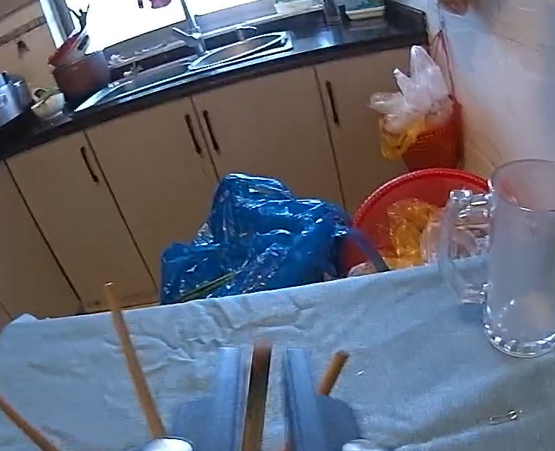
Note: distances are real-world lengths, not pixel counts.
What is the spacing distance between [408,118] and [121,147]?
86.5cm

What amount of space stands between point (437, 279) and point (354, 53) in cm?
93.1

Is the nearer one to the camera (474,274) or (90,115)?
(474,274)

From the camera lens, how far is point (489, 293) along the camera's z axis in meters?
0.358

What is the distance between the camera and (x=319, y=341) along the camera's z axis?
0.425 metres

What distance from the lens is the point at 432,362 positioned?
0.369 m

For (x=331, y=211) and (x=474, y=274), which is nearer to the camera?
(x=474, y=274)

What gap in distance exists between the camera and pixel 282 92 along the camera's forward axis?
127.5 centimetres

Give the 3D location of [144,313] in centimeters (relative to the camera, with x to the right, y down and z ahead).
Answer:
(-15.7, 10.3, 51.7)

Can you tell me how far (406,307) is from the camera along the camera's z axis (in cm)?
43.3

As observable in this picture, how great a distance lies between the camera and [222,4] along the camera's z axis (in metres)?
1.699

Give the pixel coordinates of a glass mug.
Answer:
(533,258)

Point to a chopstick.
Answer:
(251,443)

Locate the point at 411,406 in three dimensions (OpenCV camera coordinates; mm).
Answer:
(110, 144, 337)

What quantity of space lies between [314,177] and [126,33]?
1.077 m

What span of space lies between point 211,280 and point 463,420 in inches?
21.48

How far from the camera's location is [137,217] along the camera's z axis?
1.501 metres

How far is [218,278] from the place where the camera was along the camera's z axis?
31.08 inches

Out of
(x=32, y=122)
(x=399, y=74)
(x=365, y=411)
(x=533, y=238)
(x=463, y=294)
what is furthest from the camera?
(x=32, y=122)
